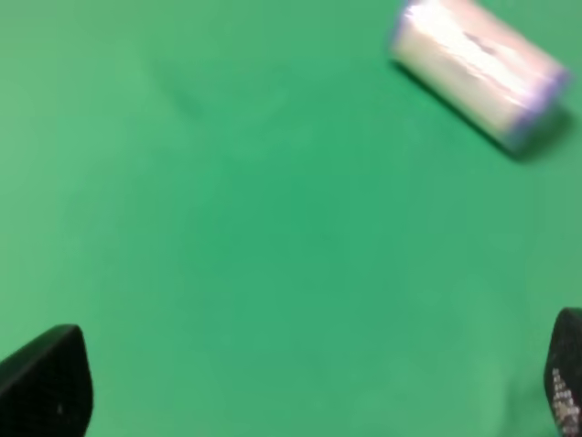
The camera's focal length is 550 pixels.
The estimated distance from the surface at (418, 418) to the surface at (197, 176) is 0.207 meters.
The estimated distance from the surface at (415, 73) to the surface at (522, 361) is 0.338 meters.
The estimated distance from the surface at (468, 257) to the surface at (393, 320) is 0.067 meters.
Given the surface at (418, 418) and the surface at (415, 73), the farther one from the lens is the surface at (415, 73).
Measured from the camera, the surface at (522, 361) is 0.106 meters away.
